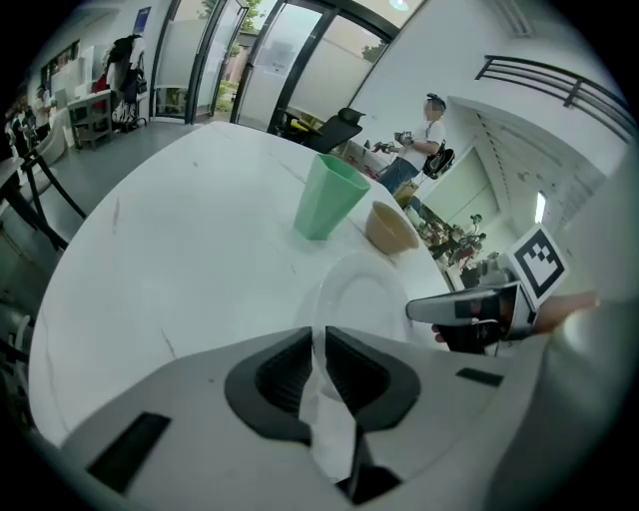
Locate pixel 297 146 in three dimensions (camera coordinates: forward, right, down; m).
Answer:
(0.427, -0.067, -0.352)

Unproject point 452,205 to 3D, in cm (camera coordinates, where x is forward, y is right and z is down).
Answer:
(305.3, 352.8, -128.4)

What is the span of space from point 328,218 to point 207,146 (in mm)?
309

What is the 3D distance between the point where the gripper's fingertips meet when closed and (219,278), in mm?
102

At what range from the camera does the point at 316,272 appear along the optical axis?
175mm

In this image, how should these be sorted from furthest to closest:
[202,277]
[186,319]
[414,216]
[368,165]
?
[414,216], [368,165], [202,277], [186,319]

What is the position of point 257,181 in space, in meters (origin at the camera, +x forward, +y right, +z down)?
(0.228, -0.101, -0.123)

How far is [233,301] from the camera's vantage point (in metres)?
0.116

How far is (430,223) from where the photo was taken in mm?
3471

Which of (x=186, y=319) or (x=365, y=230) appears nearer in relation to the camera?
(x=186, y=319)

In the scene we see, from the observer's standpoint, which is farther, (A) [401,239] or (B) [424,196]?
(B) [424,196]

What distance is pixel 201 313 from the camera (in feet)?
0.321

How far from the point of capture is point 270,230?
0.592 feet

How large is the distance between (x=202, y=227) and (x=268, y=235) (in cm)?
7.5

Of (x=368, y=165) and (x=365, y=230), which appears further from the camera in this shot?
(x=368, y=165)

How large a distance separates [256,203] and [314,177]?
9.8 centimetres

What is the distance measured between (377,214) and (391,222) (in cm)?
4.4

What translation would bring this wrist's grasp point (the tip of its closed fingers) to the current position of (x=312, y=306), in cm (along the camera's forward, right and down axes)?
(3.8, -1.4, 0.0)

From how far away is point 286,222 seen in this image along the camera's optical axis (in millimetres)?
201

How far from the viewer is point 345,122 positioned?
4.044ft

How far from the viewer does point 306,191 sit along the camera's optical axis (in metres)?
0.164

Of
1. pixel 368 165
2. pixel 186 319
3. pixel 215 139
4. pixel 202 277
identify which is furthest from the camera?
pixel 368 165

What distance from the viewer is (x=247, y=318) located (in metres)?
0.114

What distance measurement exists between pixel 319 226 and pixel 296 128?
2439mm

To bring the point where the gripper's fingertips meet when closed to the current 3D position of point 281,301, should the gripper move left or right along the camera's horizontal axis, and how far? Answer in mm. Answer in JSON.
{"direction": "left", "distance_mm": 42}

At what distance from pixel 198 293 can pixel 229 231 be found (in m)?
0.076

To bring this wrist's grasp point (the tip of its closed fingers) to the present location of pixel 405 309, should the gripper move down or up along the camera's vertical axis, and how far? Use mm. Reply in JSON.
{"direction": "down", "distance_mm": 27}
